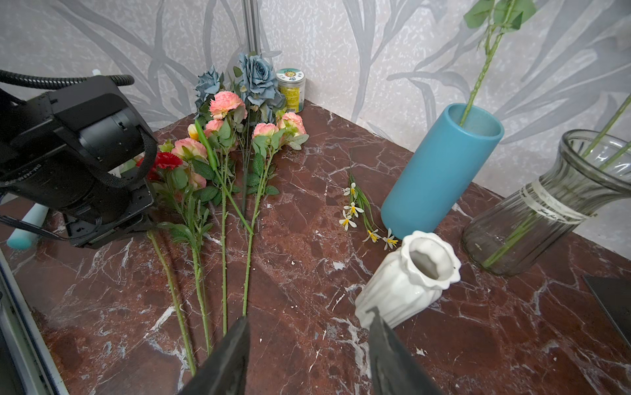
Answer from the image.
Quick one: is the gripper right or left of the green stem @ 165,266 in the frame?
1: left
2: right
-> 2: right
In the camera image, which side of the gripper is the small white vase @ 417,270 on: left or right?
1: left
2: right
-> 2: right
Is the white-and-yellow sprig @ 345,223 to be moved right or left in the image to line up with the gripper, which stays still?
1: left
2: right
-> 1: left
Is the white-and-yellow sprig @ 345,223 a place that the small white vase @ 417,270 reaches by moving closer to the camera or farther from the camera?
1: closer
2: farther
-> 2: farther
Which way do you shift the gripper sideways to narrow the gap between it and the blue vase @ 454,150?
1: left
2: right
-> 2: right
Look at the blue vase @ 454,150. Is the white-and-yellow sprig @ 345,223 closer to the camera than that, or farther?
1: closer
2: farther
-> 2: farther
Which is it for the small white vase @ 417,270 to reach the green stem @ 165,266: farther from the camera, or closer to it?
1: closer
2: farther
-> 2: farther
